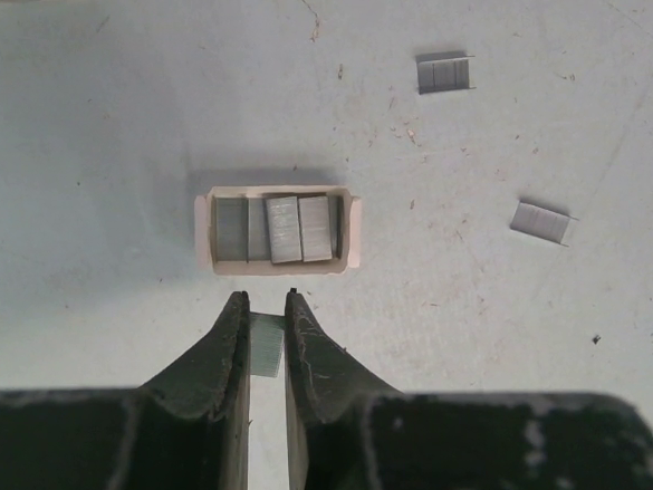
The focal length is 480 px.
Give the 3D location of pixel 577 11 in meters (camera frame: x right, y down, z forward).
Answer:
(0.104, -0.097, 0.212)

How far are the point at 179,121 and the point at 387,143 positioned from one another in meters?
0.086

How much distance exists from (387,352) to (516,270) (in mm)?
69

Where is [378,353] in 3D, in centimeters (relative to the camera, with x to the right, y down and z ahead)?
(2.3, 4.9, 22.0)

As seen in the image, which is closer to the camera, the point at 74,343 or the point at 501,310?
the point at 74,343

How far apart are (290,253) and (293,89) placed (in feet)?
0.216

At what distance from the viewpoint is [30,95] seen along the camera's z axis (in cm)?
17.1

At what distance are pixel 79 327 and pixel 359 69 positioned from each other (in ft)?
0.514

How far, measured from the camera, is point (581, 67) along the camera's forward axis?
0.711 feet

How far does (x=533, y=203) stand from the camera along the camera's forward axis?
0.223 metres

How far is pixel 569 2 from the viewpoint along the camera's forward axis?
210 mm

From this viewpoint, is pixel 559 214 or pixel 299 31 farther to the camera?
pixel 559 214

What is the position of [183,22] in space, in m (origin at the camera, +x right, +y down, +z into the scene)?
(-0.055, -0.085, 0.179)

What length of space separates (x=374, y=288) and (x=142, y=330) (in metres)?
0.102

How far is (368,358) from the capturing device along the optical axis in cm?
22.0

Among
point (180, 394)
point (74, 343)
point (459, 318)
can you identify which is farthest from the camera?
point (459, 318)

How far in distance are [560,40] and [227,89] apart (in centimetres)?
14.2

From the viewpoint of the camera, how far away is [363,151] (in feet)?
0.664

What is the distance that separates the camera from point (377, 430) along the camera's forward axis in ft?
0.108

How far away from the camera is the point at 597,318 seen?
24.1cm

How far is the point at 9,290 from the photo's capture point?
18.1 cm

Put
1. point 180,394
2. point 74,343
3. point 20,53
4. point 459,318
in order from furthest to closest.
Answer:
point 459,318 → point 74,343 → point 20,53 → point 180,394

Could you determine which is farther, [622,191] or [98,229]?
[622,191]
